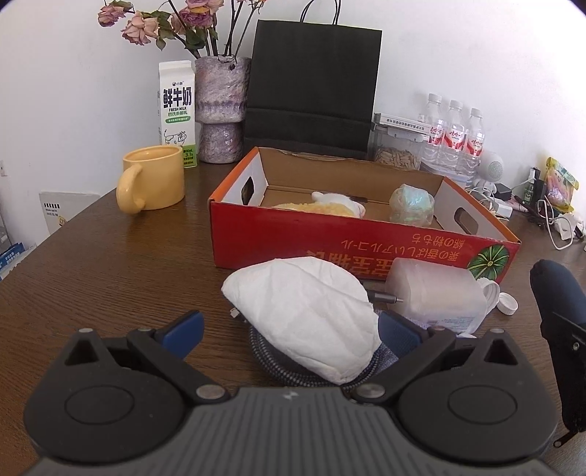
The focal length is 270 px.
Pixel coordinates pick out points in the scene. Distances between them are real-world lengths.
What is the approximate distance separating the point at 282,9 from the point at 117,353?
2.308 ft

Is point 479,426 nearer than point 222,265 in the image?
Yes

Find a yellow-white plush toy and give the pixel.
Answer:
(330,207)

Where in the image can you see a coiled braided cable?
(271,363)

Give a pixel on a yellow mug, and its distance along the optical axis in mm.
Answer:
[154, 178], 338 mm

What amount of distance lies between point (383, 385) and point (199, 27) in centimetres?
58.0

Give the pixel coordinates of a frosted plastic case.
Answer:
[436, 297]

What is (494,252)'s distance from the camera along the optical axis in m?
0.230

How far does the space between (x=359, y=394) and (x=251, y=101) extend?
0.559m

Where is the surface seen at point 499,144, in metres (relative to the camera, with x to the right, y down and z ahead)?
(0.579, -0.279, 0.559)

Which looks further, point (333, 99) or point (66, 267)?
point (333, 99)

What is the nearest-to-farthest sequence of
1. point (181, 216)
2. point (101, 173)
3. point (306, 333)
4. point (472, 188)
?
point (306, 333), point (181, 216), point (472, 188), point (101, 173)

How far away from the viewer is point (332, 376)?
0.143 meters

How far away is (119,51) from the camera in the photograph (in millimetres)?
517

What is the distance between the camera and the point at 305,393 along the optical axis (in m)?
0.059

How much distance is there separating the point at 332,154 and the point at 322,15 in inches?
13.64

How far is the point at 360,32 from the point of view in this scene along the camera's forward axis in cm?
39.9

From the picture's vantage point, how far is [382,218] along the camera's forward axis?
404mm

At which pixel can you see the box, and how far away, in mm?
(330,242), 236 mm

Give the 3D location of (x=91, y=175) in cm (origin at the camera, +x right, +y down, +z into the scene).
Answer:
(-67.7, -23.4, 72.4)

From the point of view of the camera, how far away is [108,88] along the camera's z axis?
0.576 meters

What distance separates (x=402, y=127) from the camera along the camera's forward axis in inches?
17.04

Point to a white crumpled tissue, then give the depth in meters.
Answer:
(308, 311), 0.174 meters
